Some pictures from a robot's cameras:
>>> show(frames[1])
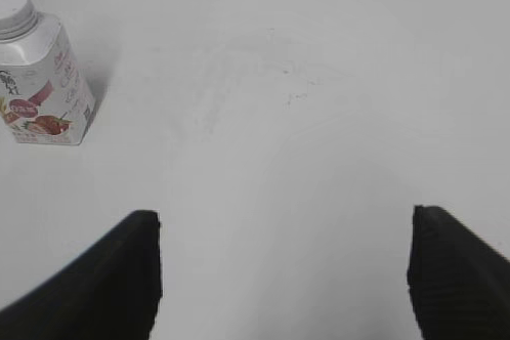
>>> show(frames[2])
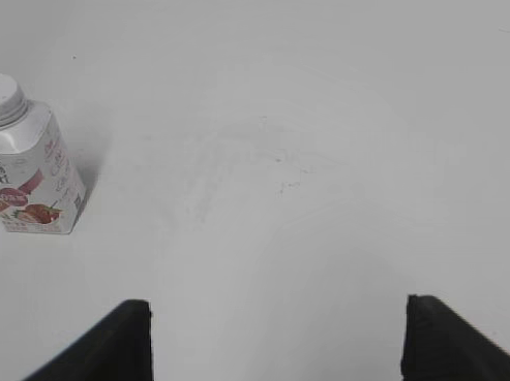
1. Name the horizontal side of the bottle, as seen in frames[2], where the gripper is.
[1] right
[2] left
1
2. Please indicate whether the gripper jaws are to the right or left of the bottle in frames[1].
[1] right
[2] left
1
